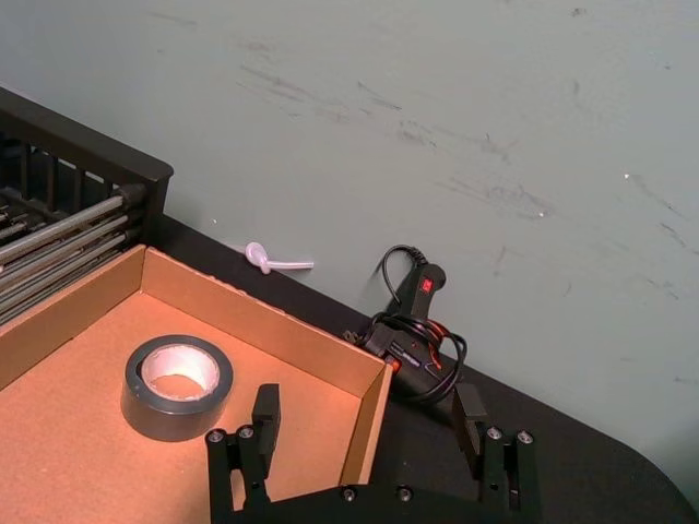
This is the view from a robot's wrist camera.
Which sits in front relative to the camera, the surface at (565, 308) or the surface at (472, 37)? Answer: Pretty sure it's the surface at (472, 37).
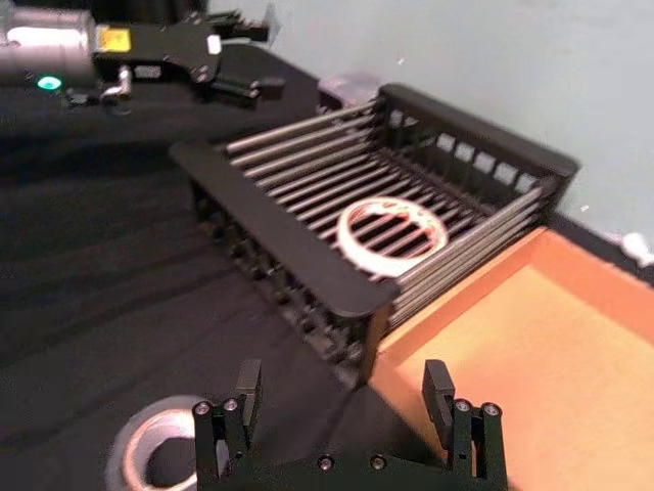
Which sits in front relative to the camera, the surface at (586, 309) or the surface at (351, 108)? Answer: Pretty sure it's the surface at (586, 309).
